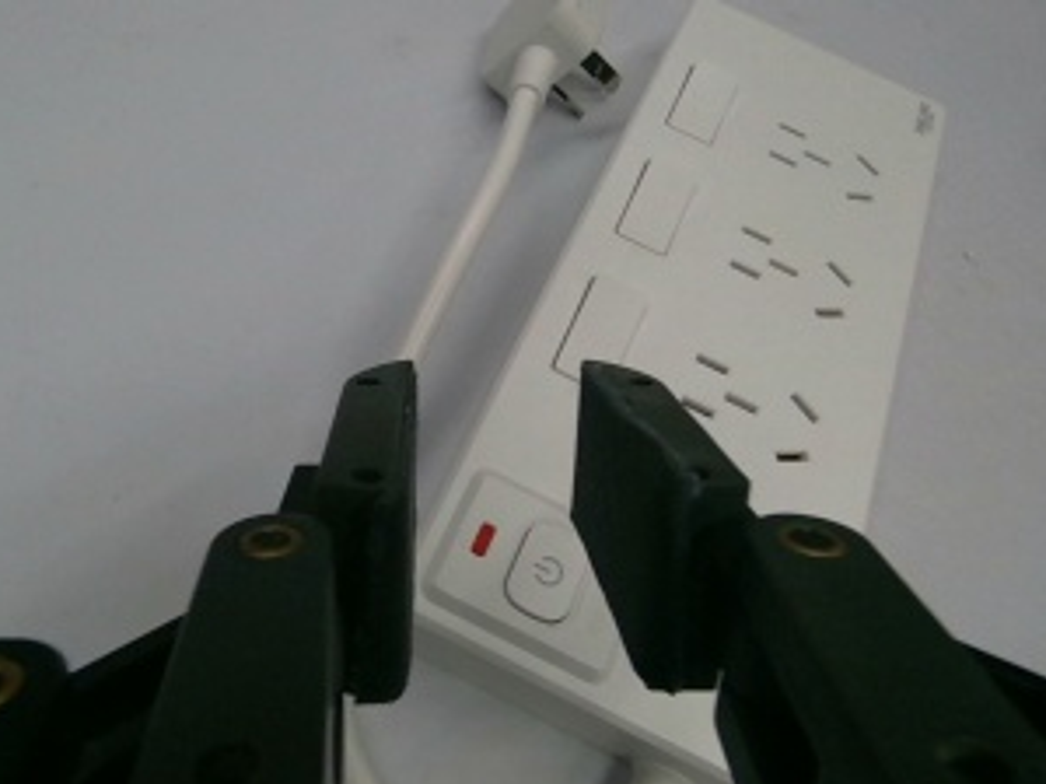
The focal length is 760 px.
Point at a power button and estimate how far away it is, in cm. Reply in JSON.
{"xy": [543, 579], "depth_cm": 14.5}
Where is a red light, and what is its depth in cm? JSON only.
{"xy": [488, 530], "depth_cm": 14.8}
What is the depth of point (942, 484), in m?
0.202
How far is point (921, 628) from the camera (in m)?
0.062
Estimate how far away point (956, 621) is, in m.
0.186
